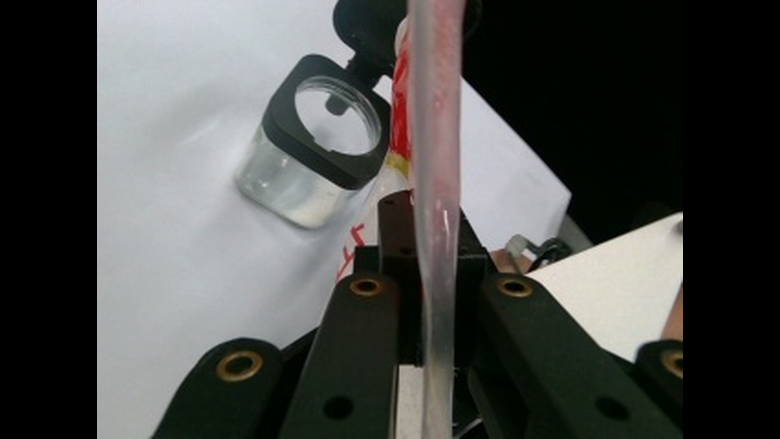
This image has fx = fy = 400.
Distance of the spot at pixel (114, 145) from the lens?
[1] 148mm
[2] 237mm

[2] 237mm

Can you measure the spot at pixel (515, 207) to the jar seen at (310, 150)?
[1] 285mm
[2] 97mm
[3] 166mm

[1] 285mm

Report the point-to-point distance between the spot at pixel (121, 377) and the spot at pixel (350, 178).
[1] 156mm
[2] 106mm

[1] 156mm

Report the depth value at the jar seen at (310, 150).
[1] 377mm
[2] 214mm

[2] 214mm

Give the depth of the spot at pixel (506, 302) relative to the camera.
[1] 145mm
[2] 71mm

[2] 71mm

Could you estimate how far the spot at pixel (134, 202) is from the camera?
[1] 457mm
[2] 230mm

[2] 230mm

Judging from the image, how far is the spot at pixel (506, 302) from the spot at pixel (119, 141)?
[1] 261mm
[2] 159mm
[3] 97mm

[1] 261mm

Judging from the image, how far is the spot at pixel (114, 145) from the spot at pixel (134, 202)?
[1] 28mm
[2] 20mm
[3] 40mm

[3] 40mm

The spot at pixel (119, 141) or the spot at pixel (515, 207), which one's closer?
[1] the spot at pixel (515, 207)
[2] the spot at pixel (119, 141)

[2] the spot at pixel (119, 141)

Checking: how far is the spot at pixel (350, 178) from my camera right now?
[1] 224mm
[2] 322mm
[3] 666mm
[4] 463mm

[1] 224mm

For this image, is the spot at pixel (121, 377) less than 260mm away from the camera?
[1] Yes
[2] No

[1] Yes

